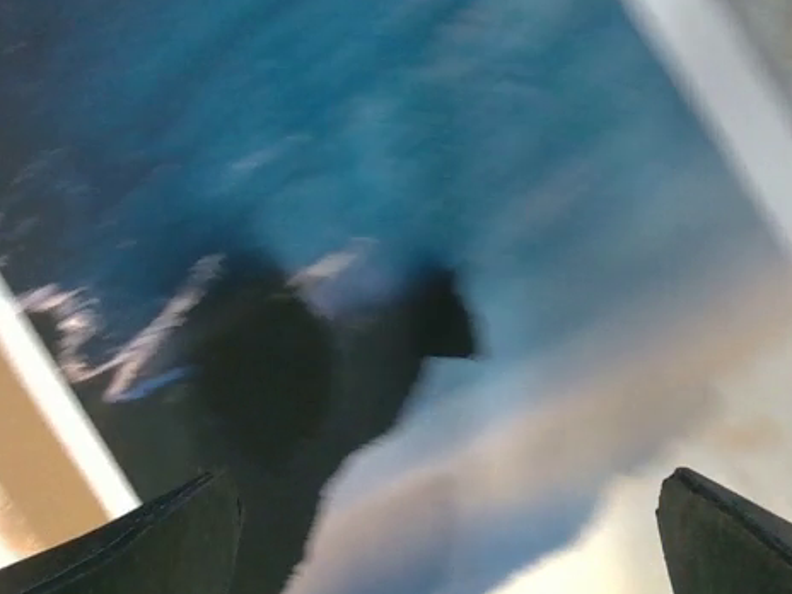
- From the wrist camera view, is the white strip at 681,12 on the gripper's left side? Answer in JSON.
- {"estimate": false}
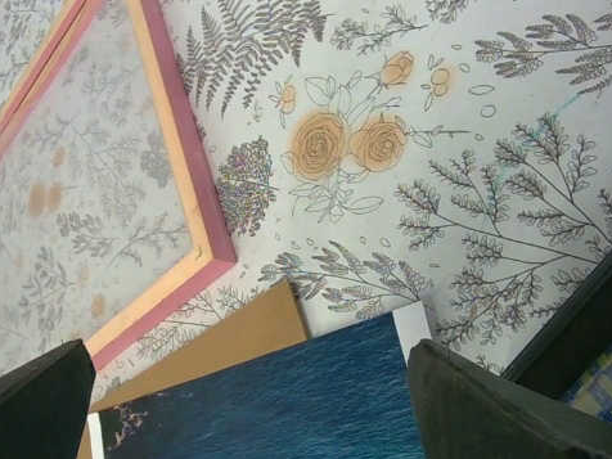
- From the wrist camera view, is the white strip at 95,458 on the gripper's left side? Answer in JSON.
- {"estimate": true}
